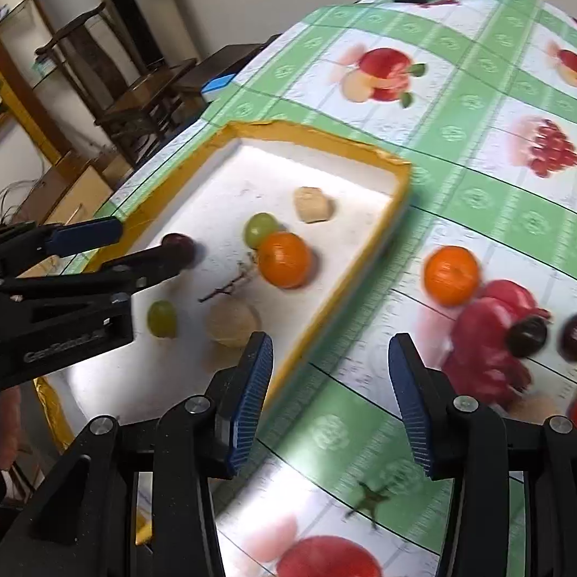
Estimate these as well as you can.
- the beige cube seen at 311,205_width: 2.7 cm.
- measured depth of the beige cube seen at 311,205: 23.9 cm.
